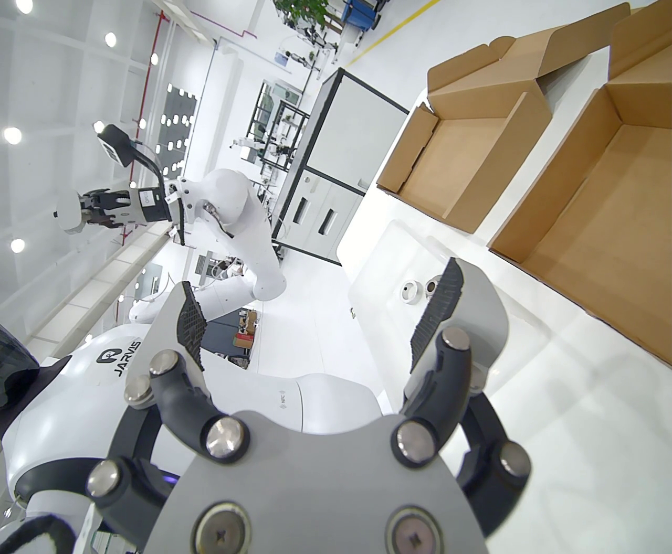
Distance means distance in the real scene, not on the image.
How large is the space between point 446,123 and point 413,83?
2394 mm

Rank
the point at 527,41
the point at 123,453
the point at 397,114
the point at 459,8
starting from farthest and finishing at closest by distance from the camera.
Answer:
the point at 459,8 → the point at 397,114 → the point at 527,41 → the point at 123,453

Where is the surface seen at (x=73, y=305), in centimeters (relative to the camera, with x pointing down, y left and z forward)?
(63.3, 445.8, 436.6)

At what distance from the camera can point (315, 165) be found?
1.041 meters

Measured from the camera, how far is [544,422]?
256mm

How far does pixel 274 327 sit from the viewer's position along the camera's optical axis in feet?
14.576

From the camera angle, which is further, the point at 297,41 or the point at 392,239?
the point at 297,41

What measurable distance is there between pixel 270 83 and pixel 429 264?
247.57 inches

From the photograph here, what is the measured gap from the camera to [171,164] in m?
5.715

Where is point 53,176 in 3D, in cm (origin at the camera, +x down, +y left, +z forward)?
(-139.7, 394.3, 348.9)

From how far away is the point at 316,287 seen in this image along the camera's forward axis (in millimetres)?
3338

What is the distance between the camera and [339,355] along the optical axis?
226.3 cm

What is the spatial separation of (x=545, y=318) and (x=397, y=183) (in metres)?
0.480

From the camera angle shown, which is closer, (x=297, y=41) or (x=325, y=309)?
(x=325, y=309)

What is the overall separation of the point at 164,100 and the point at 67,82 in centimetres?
227.4

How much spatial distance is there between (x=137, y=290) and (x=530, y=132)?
706.7 centimetres

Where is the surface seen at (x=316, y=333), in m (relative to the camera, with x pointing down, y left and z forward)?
(0.741, 0.081, 2.913)

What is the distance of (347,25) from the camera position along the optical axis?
13.950 ft

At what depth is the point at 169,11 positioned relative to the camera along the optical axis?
12.363ft

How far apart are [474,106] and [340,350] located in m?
2.092

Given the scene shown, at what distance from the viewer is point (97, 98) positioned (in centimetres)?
370.9

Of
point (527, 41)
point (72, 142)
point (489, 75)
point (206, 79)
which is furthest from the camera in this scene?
point (206, 79)

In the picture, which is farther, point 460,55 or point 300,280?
point 300,280
